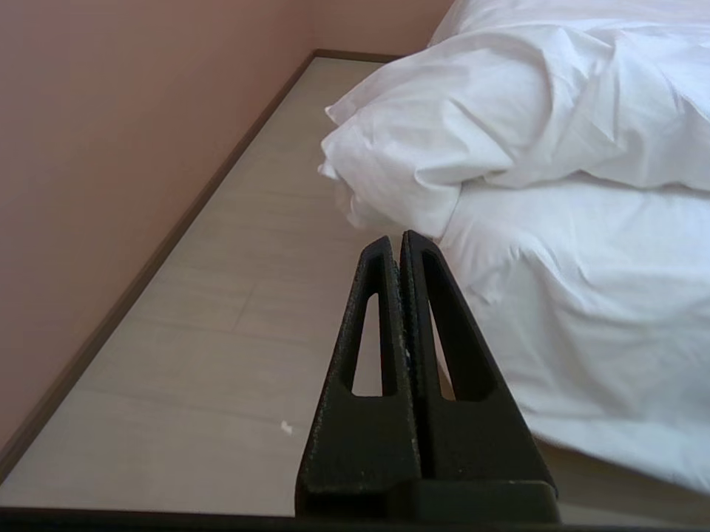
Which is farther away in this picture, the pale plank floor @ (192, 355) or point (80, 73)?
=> the pale plank floor @ (192, 355)
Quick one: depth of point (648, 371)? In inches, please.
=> 19.9 in
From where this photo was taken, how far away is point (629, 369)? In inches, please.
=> 20.0 in
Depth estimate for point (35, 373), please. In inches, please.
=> 34.7 in
